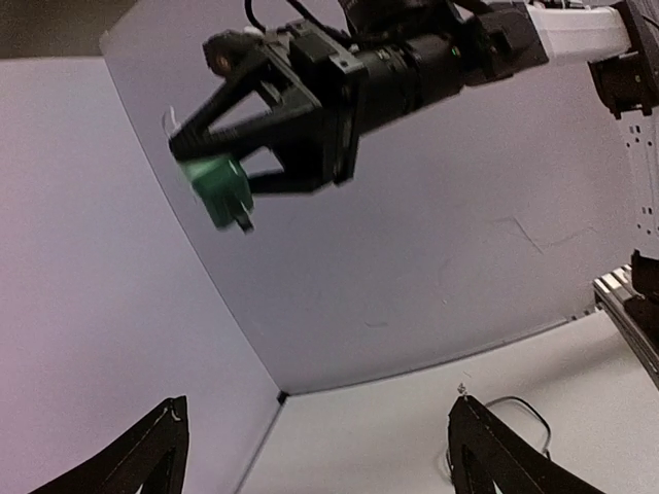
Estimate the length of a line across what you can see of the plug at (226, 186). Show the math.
Actual span ~ 2.6 cm
Edge pixels: (203, 201), (246, 175)
Span in the image = sqrt((246 - 203)**2 + (201 - 175)**2) = 50 px
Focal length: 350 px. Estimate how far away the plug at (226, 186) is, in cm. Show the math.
Distance from the camera = focal length * actual span / span in the image = 350 * 2.6 / 50 = 18.2 cm
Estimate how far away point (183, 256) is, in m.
0.71
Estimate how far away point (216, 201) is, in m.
0.18
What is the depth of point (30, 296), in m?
0.38
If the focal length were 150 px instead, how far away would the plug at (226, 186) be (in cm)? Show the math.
Distance from the camera = focal length * actual span / span in the image = 150 * 2.6 / 50 = 7.8 cm
